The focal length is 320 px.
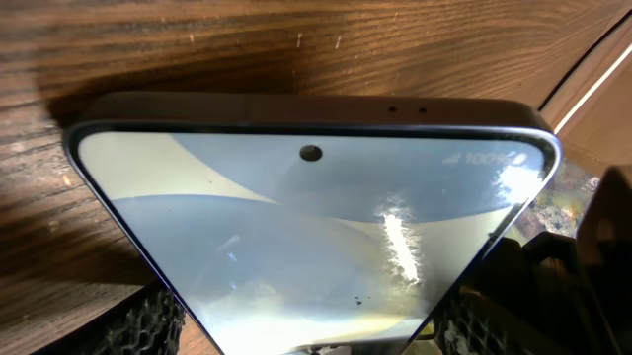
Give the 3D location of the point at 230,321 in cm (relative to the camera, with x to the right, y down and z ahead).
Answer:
(-2.5, 4.2, 9.3)

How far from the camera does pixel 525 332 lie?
0.203 ft

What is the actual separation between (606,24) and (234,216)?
14.17 inches

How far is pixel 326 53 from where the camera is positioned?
80mm

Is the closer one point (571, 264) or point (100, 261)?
point (100, 261)

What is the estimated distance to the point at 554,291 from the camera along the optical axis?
13.1 cm

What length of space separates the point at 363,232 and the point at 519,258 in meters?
0.117

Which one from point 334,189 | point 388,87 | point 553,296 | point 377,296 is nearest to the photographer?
point 334,189

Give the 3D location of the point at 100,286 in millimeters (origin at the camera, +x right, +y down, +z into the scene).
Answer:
(-54, 27, 80)

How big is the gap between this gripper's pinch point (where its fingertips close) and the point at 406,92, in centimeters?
7.8

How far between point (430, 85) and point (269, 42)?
0.083m

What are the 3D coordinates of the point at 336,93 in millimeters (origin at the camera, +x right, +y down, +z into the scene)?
(6, -25, 92)

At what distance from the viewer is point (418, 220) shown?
6.2cm

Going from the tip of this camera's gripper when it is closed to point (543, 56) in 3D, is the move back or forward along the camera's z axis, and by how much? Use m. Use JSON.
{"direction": "forward", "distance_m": 0.115}

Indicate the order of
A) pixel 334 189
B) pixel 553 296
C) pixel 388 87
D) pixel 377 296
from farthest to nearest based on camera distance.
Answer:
pixel 553 296
pixel 388 87
pixel 377 296
pixel 334 189

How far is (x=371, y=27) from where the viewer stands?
0.085m

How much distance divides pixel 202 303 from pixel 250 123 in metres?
0.059

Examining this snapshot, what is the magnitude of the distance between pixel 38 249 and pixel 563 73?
369mm

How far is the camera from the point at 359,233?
6.5cm

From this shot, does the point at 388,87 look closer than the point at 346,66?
No

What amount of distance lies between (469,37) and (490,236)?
0.302 ft

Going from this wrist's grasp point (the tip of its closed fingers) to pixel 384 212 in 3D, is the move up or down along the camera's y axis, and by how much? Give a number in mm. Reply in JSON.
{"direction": "up", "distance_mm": 27}

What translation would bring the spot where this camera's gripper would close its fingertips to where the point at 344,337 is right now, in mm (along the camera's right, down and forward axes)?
(10, 18, 8)

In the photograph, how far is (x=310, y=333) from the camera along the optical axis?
0.101 metres

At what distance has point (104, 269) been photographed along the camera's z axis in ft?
0.252

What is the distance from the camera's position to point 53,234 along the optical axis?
6.2 cm

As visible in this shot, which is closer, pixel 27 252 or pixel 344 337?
pixel 27 252
